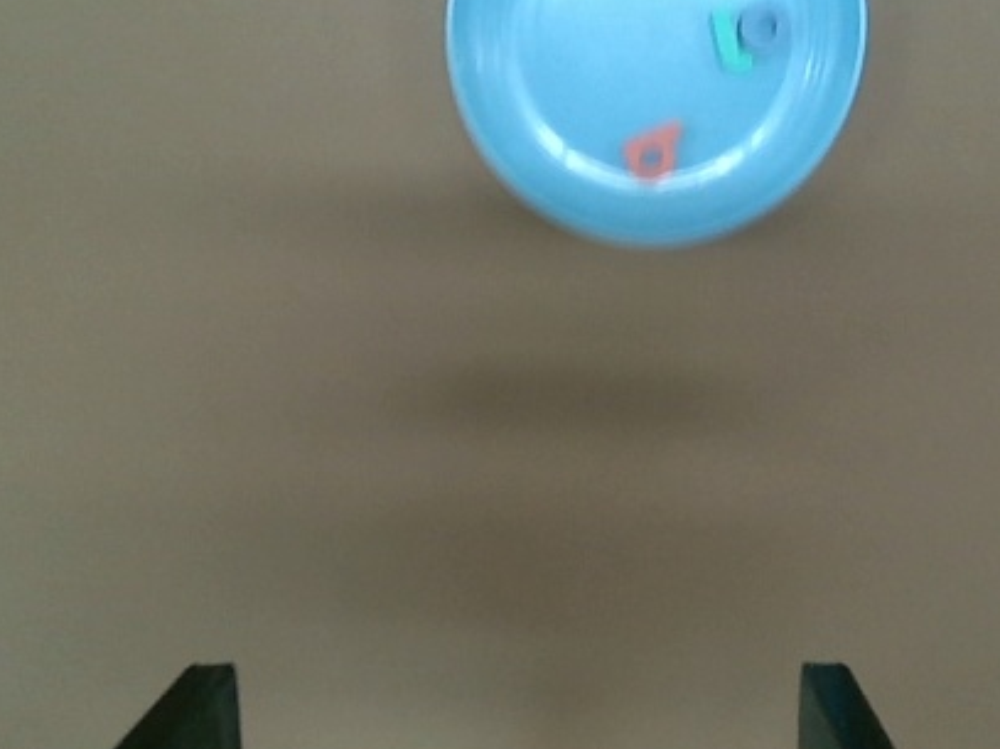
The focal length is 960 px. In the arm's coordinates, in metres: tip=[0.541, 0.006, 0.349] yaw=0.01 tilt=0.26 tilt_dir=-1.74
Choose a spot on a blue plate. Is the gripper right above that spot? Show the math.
Blue plate: pixel (654, 25)
Where the gripper would land: (591, 227)
Offset right in the picture ≈ 0.032 m
Offset up in the picture ≈ 0.096 m
Picture right, in the arm's axes = (cos(yaw), sin(yaw)) = (cos(0.01), sin(0.01)) = (1.000, 0.010)
Picture up, in the arm's axes = (-sin(yaw), cos(yaw)) = (-0.010, 1.000)
Move = offset right × picture right + offset up × picture up = 0.032 × (1.000, 0.010) + 0.096 × (-0.010, 1.000) = (0.031, 0.096) m
Goal = tip + move = (0.541, 0.006) + (0.031, 0.096) = (0.572, 0.102) m
Distance to move = √(0.031² + 0.096²) = 0.101 m
Lined up (within 0.02 m)? 0.101 ≥ 0.02, so no
